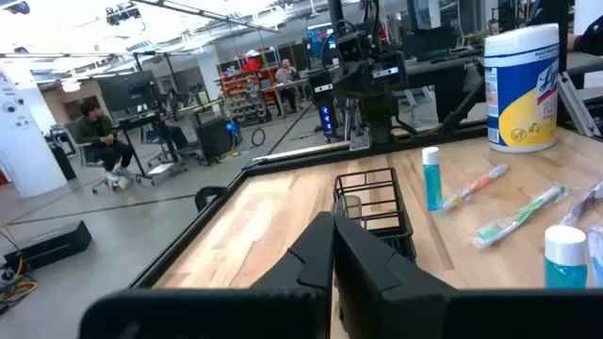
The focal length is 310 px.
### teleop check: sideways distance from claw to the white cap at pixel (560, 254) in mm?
164 millimeters to the right to line up with the white cap at pixel (560, 254).

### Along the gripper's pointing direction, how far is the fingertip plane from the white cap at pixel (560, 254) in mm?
The white cap at pixel (560, 254) is 78 millimeters ahead.

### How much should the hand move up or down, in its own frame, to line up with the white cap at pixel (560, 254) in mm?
A correction of 68 millimeters down.

